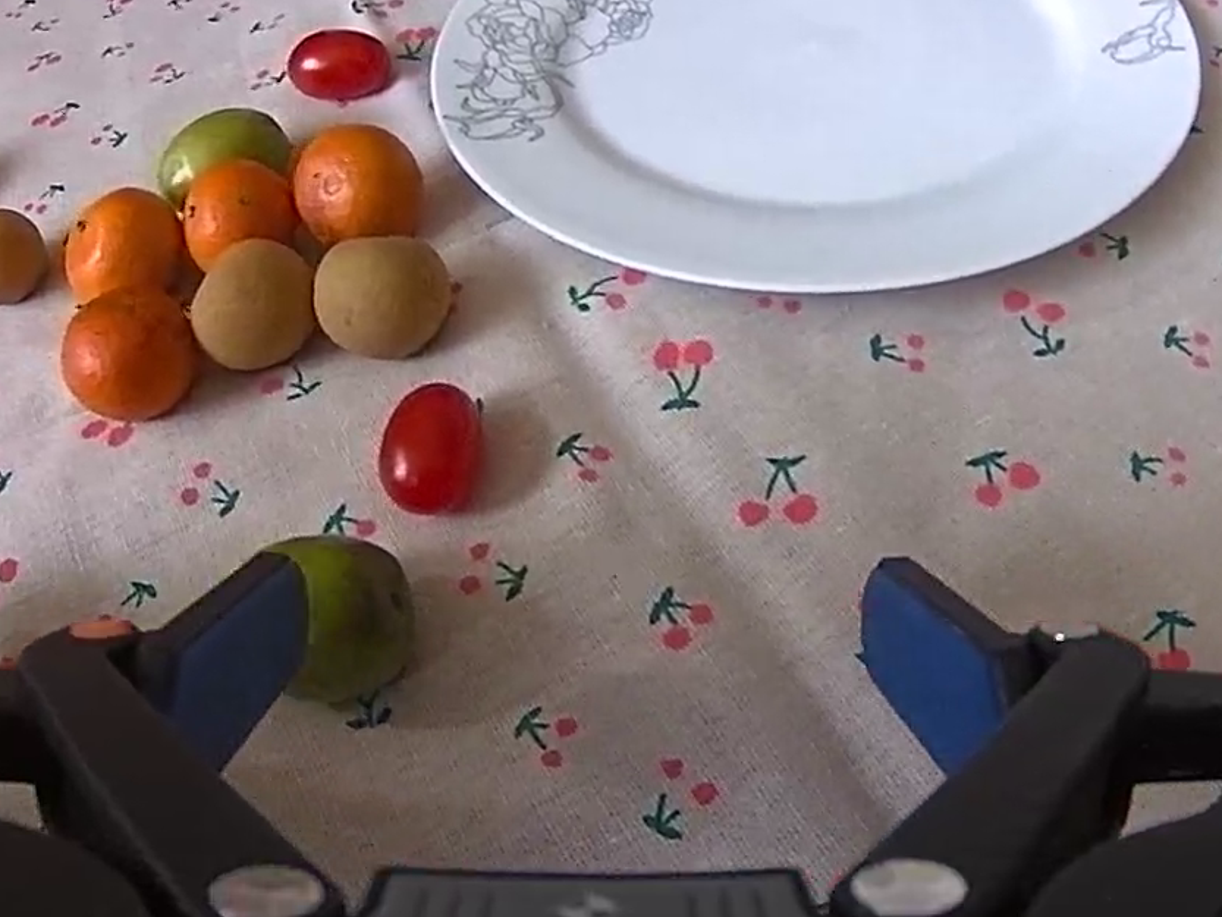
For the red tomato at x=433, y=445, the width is 0.019 m.
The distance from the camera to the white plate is 0.277 m.
